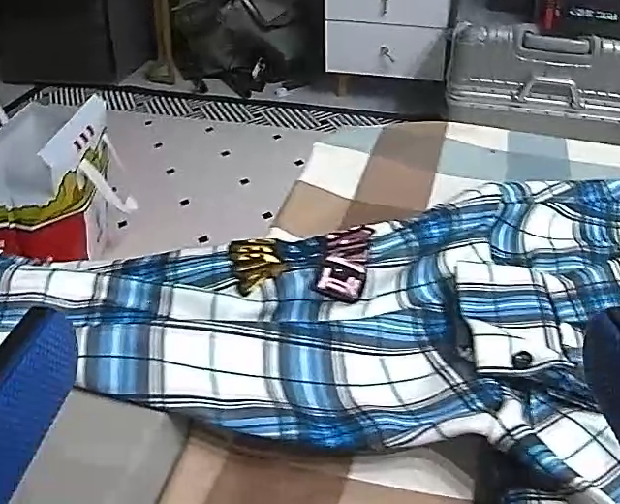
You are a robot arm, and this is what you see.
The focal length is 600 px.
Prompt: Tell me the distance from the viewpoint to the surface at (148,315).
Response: 303 millimetres

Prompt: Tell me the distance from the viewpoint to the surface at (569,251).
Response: 396 millimetres

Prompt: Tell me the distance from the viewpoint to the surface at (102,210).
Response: 951 millimetres

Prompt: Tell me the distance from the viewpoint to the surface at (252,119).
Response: 1535 millimetres

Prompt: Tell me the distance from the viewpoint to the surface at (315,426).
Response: 265 millimetres

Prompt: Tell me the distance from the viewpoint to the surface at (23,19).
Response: 1695 millimetres

